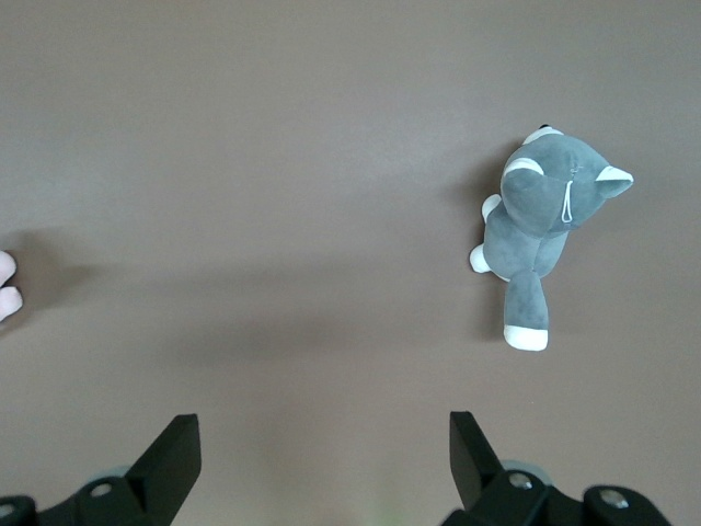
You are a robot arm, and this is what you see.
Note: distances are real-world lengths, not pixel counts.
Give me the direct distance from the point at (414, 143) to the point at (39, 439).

Roughly 74.4 centimeters

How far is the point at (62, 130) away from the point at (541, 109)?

Roughly 67.7 centimeters

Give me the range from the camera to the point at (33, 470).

Roughly 67.9 centimeters

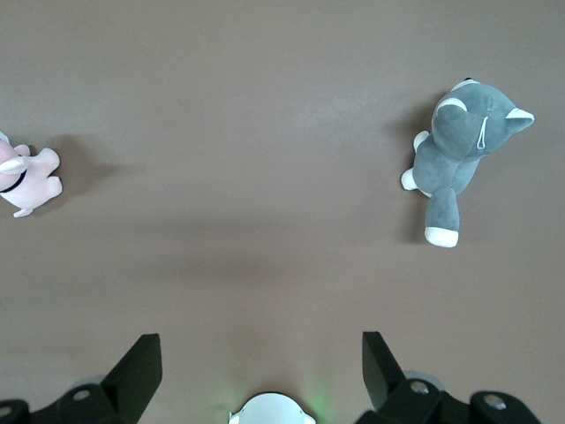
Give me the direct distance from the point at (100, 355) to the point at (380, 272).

Roughly 62.9 centimeters

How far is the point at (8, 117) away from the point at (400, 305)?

Roughly 86.7 centimeters

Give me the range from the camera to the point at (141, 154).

Roughly 66.8 centimeters

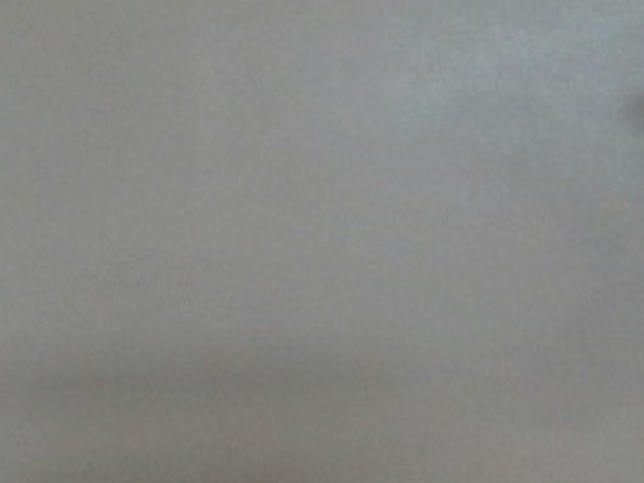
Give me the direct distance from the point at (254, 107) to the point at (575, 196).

Roughly 23.2 centimeters

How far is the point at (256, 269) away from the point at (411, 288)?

Roughly 11.1 centimeters

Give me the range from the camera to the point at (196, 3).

Roughly 66.7 centimeters

